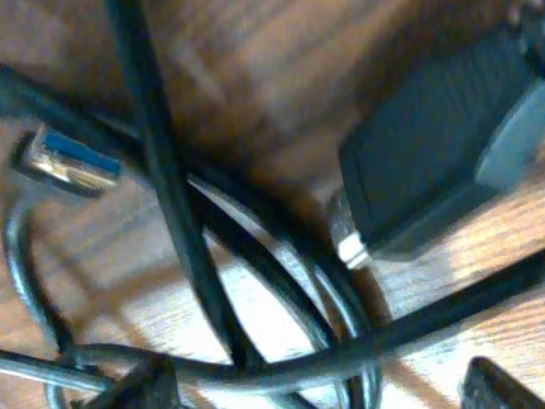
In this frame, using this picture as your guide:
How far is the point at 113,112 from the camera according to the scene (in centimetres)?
10.4

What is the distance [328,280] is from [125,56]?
0.06 meters

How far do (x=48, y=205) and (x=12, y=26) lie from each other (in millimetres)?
48

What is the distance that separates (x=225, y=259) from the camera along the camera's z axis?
0.377 ft

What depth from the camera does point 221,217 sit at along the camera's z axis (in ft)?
0.33

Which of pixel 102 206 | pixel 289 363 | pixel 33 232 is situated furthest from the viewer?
pixel 33 232

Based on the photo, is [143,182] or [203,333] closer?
[143,182]

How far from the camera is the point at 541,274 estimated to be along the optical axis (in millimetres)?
76

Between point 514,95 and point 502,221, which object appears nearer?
point 514,95

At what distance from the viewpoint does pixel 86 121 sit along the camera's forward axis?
3.94 inches

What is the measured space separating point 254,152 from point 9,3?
55mm

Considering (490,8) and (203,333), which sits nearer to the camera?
(490,8)

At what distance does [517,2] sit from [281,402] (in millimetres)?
96

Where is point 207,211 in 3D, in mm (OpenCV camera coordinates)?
(-13, 1, 99)

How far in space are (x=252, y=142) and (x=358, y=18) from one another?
3.1 cm

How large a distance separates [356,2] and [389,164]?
2.5 centimetres

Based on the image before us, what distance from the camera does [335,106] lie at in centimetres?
8.2

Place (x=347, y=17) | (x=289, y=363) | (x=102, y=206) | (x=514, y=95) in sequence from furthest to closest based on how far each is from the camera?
1. (x=102, y=206)
2. (x=289, y=363)
3. (x=347, y=17)
4. (x=514, y=95)

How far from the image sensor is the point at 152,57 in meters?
0.09

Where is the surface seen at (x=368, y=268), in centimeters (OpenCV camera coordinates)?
(2.0, 1.3, 9.9)

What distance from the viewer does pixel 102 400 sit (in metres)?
0.08

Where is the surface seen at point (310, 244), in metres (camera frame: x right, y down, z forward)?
(0.008, 0.008, 0.098)

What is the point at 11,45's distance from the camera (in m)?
0.11
